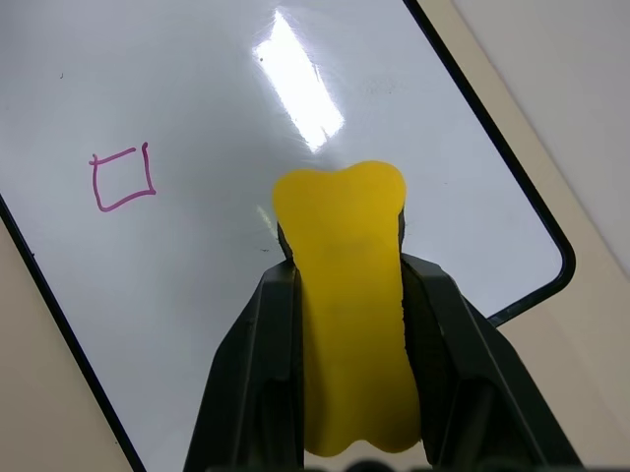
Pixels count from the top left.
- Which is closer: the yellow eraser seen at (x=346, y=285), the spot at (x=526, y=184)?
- the yellow eraser seen at (x=346, y=285)
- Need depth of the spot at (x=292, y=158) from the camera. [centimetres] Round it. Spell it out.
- sixteen centimetres
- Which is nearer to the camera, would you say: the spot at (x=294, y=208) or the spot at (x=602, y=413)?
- the spot at (x=294, y=208)
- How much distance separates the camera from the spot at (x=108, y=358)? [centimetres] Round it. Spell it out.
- sixteen centimetres
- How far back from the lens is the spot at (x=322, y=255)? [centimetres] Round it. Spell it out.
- eight centimetres
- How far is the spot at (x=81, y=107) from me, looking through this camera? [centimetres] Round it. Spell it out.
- sixteen centimetres
